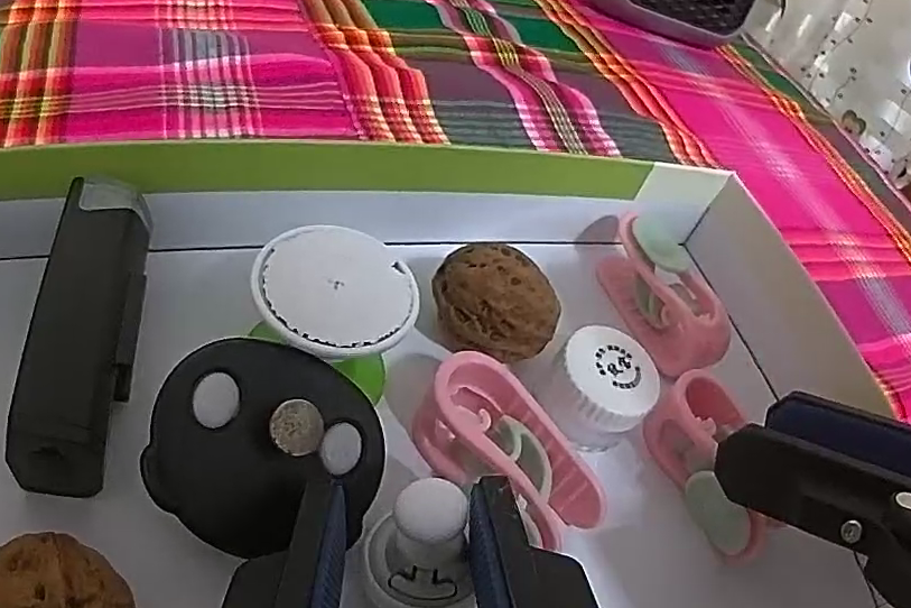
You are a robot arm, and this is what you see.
> Relative to the black box located at column 80, row 337, which way is the white-topped green stand located at column 332, row 292 in the photo: right or left?
right
> Compared with 0.5 in, is the white-topped green stand located at column 332, row 292 narrower? Write 1 for yes and 0 for no.
0
> which way must the white jar located at column 606, row 375 travel sideways to end up centred in the photo?
left
